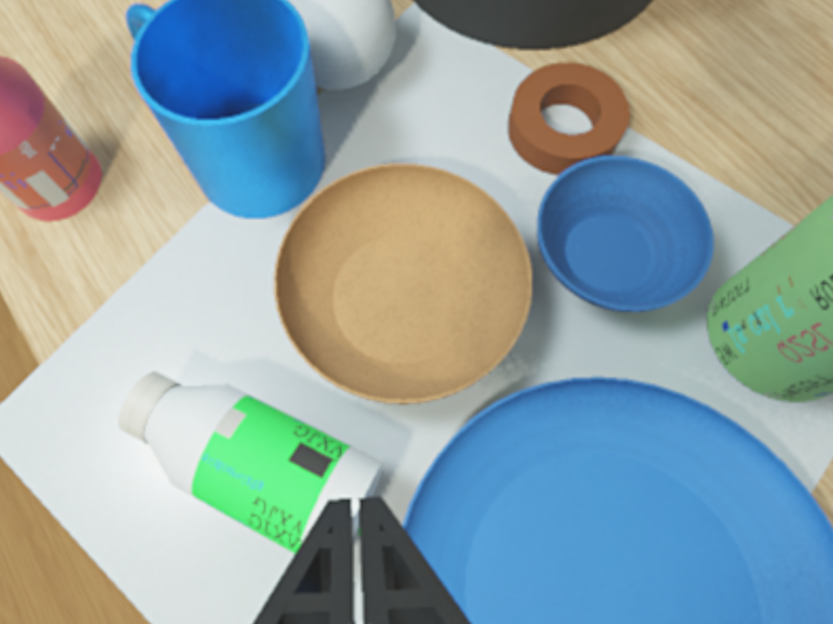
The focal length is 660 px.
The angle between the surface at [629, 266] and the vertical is 90 degrees.
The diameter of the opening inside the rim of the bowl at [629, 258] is 3.0 in.
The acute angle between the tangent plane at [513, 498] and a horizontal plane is 1 degree.
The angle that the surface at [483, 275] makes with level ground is 36 degrees.
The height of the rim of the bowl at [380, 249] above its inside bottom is 1.2 in.
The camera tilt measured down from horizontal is 71 degrees.
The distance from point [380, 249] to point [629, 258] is 5.0 in.
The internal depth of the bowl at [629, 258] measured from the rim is 1.1 in.
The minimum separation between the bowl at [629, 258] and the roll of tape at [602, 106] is 0.4 in.
